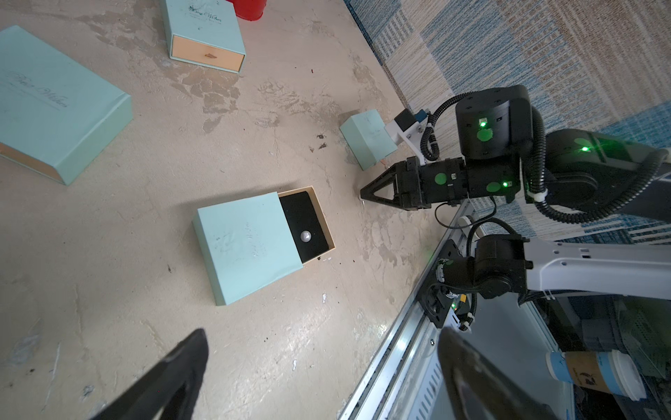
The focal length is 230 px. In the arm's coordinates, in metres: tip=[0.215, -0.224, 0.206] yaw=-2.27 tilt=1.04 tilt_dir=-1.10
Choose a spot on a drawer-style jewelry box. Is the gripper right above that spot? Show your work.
Drawer-style jewelry box: pixel (247, 247)
Going straight down, the gripper lands at: (221, 330)
Gap right in the picture ≈ 0.003 m
Gap up in the picture ≈ 0.071 m
Picture right, in the arm's axes = (cos(yaw), sin(yaw)) = (cos(-2.27), sin(-2.27)) = (-0.644, -0.765)
Picture up, in the arm's axes = (-sin(yaw), cos(yaw)) = (0.765, -0.644)
Move = gap right × picture right + gap up × picture up = 0.003 × (-0.644, -0.765) + 0.071 × (0.765, -0.644) = (0.052, -0.048) m
Target = tip + move = (0.215, -0.224) + (0.052, -0.048) = (0.267, -0.272) m
Length of the move = √(0.052² + (-0.048)²) = 0.071 m
Lined up (within 0.02 m)? 0.071 ≥ 0.02, so no
